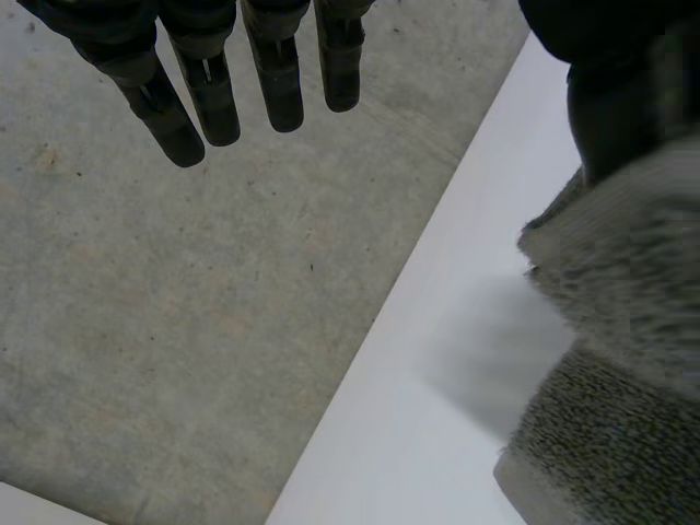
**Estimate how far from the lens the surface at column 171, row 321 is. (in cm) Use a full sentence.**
The surface at column 171, row 321 sits 48.7 centimeters from the camera.

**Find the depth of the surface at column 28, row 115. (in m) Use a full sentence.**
In camera coordinates, the surface at column 28, row 115 has a depth of 0.455 meters.

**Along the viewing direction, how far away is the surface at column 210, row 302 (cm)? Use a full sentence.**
Seen from the camera, the surface at column 210, row 302 lies at a depth of 49.5 centimeters.

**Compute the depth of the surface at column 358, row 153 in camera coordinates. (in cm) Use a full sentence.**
The z-distance from the camera to the surface at column 358, row 153 is 52.5 centimeters.

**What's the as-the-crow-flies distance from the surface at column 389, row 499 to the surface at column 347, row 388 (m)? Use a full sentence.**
The 3D distance between the surface at column 389, row 499 and the surface at column 347, row 388 comes to 0.199 meters.

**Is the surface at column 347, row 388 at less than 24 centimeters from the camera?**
Nope

